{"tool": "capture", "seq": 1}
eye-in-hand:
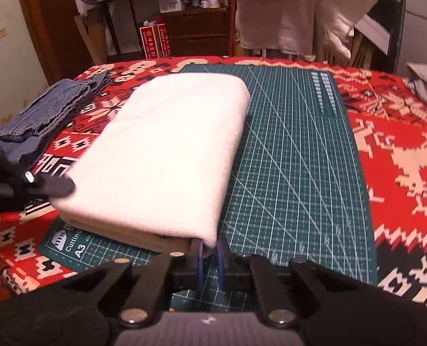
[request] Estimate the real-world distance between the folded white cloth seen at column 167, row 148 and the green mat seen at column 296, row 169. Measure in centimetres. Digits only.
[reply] 13.1
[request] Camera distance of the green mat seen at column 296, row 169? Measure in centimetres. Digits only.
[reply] 24.5
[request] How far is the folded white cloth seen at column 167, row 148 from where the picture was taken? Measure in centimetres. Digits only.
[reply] 19.2
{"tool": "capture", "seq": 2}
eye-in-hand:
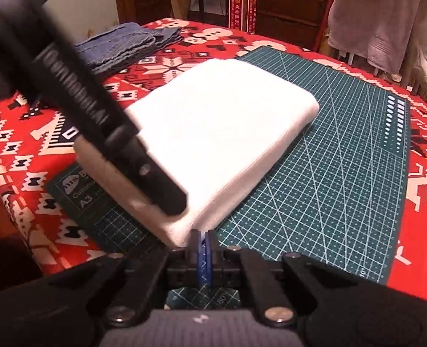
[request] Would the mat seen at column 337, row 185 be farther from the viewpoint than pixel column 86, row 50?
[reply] Nope
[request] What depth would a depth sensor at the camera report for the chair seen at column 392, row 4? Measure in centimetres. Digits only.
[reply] 56.6
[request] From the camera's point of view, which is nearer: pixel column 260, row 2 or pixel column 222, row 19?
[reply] pixel column 260, row 2
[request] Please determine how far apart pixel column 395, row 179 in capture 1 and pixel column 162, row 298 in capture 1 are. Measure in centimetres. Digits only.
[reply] 26.2
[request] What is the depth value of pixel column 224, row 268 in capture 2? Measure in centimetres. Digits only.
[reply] 9.4
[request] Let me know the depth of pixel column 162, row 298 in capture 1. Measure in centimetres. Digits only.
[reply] 6.4
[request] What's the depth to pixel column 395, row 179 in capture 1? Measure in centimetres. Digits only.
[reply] 21.9
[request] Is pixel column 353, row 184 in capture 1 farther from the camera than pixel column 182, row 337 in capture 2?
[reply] Yep
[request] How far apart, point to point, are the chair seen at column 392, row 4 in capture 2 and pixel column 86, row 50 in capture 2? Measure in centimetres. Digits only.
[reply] 84.9
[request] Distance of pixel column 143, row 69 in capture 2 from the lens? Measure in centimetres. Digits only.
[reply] 40.8
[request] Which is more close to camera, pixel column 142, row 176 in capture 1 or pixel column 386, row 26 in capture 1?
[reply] pixel column 142, row 176 in capture 1
